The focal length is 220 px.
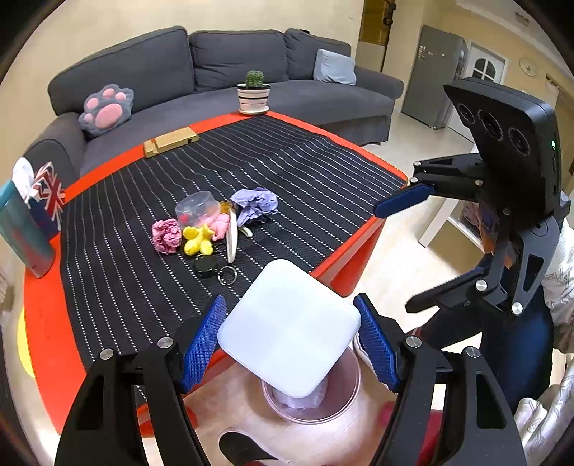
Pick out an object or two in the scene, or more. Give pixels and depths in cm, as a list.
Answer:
- white plastic box (289, 332): 9.6 cm

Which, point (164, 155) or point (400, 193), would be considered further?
point (164, 155)

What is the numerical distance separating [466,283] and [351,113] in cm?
132.5

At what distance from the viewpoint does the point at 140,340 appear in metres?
0.164

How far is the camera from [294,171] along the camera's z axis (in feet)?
1.187

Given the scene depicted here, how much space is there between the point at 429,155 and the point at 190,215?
2.202 meters

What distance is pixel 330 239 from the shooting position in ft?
0.874

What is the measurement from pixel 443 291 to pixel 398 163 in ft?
5.325

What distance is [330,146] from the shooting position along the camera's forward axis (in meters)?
0.439

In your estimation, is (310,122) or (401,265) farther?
(310,122)

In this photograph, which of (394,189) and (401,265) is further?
(401,265)

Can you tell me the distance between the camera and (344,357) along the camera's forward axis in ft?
1.461

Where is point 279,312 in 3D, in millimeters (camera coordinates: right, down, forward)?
(-5, 32, 99)

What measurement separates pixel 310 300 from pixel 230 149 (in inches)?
15.28

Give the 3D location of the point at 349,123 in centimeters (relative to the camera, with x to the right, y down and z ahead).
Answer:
(38.2, -75.4, 121.6)

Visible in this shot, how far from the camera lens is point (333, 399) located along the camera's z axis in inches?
16.96

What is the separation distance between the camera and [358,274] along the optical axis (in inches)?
25.29

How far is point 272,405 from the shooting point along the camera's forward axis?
0.338 m
